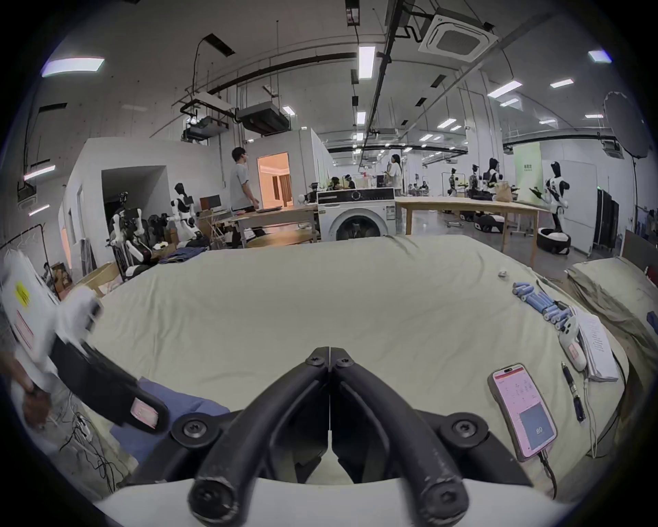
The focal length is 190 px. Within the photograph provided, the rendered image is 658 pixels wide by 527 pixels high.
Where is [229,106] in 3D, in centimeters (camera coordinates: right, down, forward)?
(-244.8, -386.2, 335.1)

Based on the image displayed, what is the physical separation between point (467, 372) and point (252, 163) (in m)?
7.13

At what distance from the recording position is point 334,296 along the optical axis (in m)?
0.50

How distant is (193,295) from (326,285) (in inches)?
17.64

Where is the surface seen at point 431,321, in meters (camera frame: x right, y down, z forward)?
(0.210, 0.119, 0.352)

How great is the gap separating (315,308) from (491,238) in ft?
12.58

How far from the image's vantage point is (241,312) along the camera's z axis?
45.1 cm

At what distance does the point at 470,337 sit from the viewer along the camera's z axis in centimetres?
28.8

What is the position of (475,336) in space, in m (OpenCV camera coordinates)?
(0.280, 0.139, 0.285)

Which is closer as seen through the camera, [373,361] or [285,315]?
[373,361]

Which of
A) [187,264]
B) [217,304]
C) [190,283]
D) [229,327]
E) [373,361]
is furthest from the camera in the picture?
[187,264]

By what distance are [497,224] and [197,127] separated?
7.66m

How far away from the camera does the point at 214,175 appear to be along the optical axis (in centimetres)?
512.4

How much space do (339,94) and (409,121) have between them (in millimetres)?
3177

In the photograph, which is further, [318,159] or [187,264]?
[318,159]

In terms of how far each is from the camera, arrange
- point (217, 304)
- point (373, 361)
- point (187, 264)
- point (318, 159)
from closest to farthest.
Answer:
point (373, 361)
point (217, 304)
point (187, 264)
point (318, 159)

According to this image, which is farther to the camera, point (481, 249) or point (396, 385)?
point (481, 249)

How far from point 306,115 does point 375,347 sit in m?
8.76

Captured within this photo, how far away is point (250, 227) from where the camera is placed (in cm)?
167.9

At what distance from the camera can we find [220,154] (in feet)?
16.44

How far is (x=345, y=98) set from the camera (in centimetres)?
590.9

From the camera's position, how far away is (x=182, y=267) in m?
0.86

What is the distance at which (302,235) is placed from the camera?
6.394 feet
